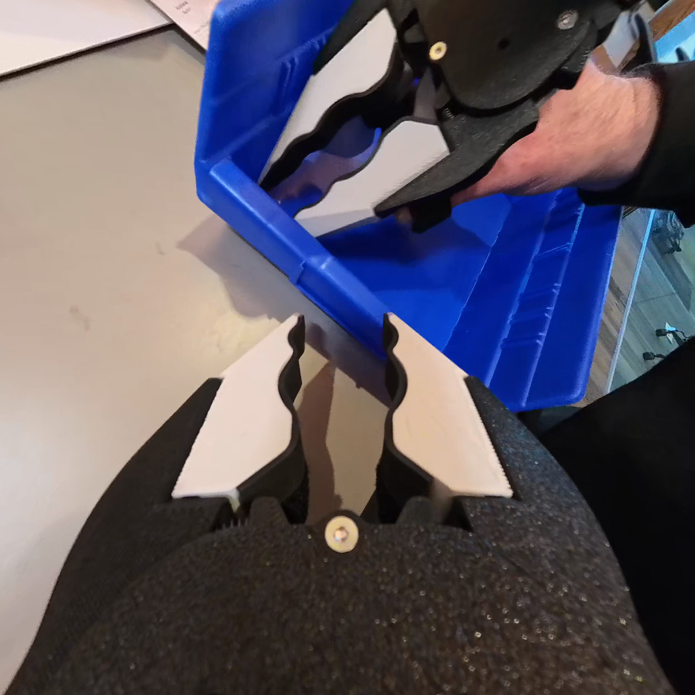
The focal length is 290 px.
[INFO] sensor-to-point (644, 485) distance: 18 cm
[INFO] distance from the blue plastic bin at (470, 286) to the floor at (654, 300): 340 cm
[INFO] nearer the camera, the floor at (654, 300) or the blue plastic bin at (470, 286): the blue plastic bin
